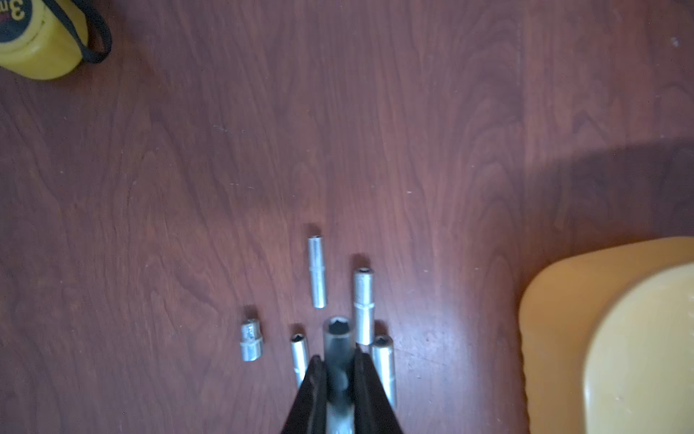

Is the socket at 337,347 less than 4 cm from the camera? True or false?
false

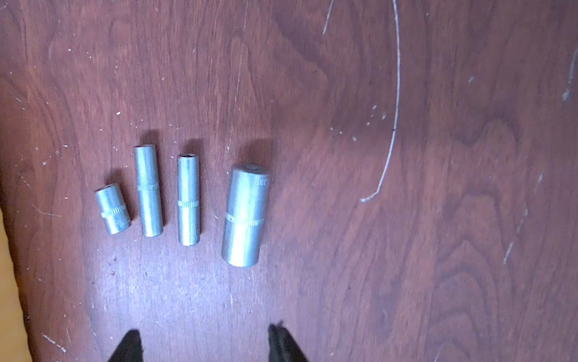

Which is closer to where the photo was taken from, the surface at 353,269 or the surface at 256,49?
surface at 256,49

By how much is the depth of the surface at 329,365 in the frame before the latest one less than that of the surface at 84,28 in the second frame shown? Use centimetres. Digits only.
6.5

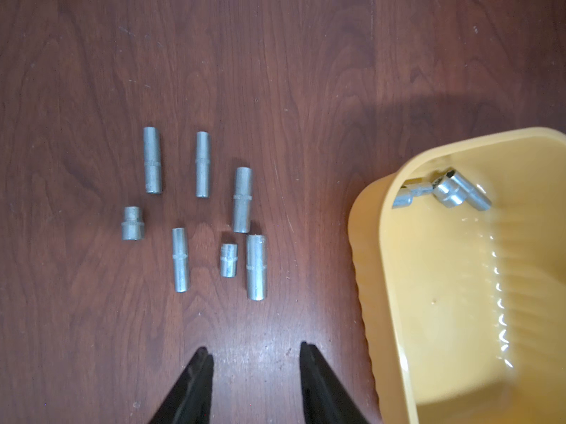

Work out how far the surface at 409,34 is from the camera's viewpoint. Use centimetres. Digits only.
23.2

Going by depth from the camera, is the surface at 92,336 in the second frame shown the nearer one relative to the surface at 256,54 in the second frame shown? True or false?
false

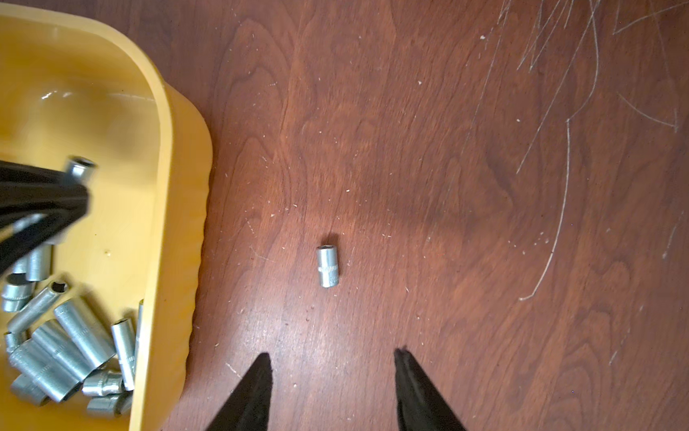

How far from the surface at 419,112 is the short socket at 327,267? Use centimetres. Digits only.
11.3

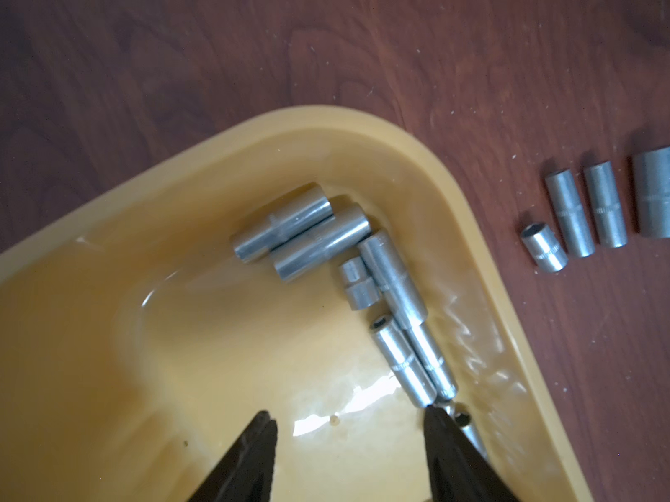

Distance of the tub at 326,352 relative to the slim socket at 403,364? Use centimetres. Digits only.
4.2

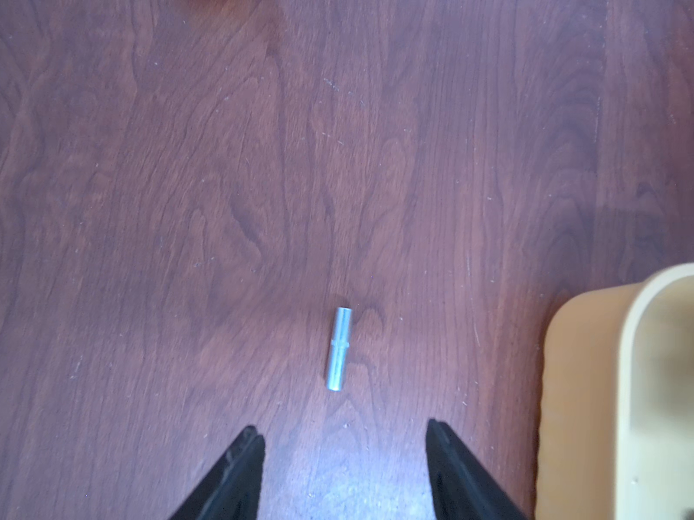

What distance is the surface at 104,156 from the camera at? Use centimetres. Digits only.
19.0

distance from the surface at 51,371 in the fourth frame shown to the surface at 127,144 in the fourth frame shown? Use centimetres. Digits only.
15.6

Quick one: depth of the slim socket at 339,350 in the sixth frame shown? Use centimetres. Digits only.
17.8

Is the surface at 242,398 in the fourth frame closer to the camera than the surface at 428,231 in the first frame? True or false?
true

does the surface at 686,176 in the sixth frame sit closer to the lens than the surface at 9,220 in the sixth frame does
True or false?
false

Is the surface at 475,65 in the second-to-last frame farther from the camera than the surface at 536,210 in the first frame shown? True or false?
false

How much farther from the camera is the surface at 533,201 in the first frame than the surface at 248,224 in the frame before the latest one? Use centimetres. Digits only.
3.3

